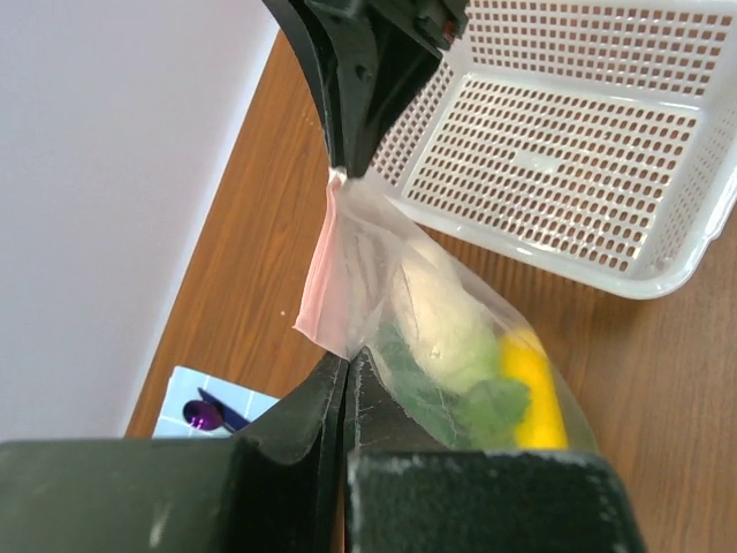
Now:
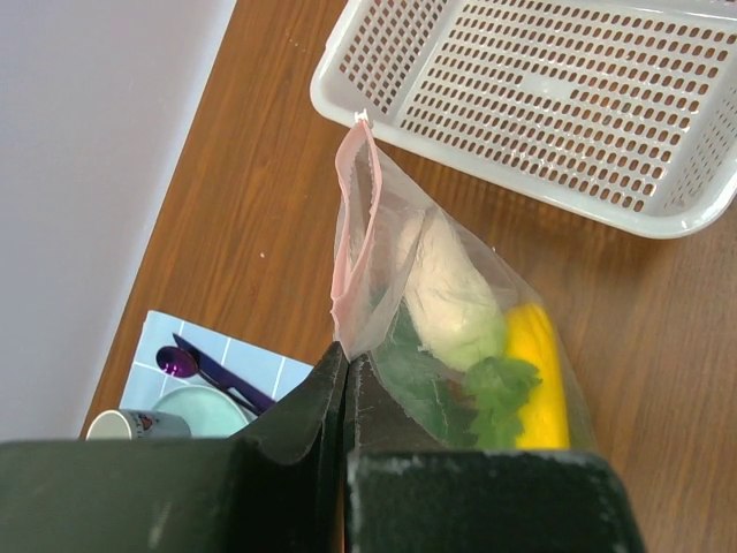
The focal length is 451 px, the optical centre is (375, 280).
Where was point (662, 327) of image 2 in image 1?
[652, 375]
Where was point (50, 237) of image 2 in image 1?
[88, 300]
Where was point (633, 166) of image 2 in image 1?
[616, 231]
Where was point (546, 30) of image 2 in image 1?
[533, 113]
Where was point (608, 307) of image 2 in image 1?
[602, 357]
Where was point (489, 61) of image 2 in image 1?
[485, 139]
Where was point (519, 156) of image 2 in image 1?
[516, 222]
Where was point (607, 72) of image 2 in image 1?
[588, 149]
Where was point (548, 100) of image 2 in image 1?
[539, 173]
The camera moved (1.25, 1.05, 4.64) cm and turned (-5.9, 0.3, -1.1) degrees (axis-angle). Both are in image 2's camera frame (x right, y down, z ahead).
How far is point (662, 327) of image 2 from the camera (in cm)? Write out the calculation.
Match in image 1: (652, 375)
Lens distortion: small
Corrected for the turn = (652, 375) rotated by (5.9, -0.3, 1.1) degrees = (643, 332)
Parallax in x = 643 - 662 = -19 px
Pixels from centre = 643 - 375 = 268 px
Depth = (focal length * move right - pixels from centre * move ahead) / parallax = (451 * 1.25 - 268 * 4.64) / (-19) = (563.75 - 1243.52) / (-19) = -679.77 / (-19) = 35.8 cm
